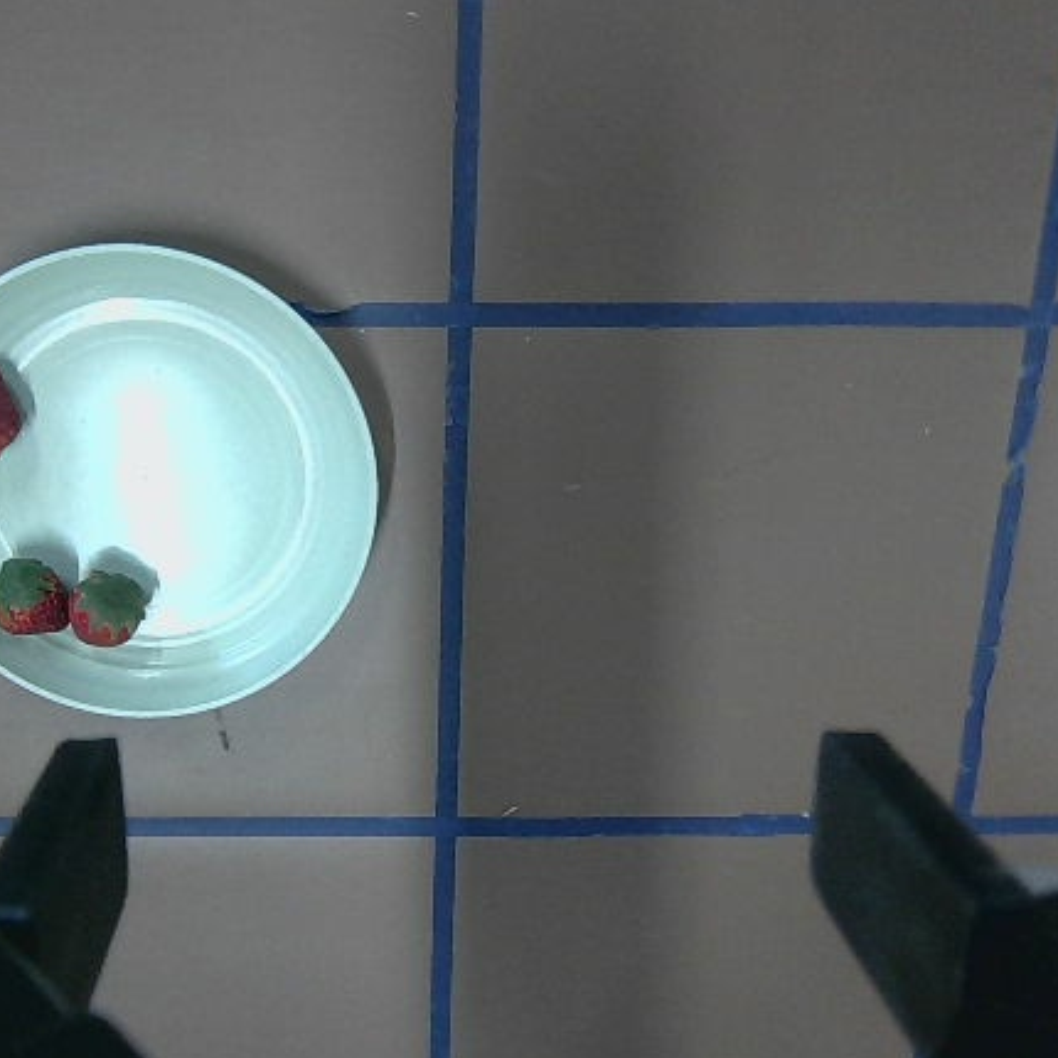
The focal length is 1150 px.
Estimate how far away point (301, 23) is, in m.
0.441
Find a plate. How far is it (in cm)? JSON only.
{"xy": [193, 456], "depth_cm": 48.1}
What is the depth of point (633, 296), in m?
0.468
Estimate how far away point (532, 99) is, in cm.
44.9
